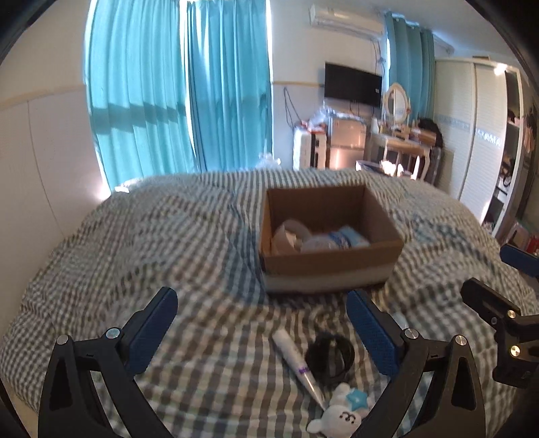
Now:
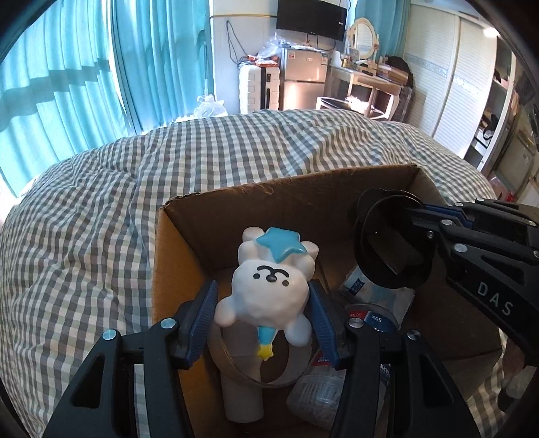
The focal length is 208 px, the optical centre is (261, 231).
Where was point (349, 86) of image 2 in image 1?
[384, 151]
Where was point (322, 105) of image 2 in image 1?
[358, 169]
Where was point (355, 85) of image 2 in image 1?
[389, 149]
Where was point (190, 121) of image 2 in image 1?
[263, 169]
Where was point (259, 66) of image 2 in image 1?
[310, 132]
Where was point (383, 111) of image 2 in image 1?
[411, 173]
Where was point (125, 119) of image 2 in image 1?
[194, 161]
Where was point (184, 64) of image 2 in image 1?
[248, 122]
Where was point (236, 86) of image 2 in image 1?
[290, 148]
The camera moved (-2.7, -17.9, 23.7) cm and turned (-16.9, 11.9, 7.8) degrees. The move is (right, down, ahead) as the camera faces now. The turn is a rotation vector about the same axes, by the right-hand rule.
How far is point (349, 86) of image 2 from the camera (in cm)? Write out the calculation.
Match in image 1: (384, 151)
Lens distortion: too large to triangulate
Depth: about 143.0 cm
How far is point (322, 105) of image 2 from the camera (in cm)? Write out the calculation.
Match in image 1: (358, 169)
Lens distortion: too large to triangulate
Depth: about 130.7 cm
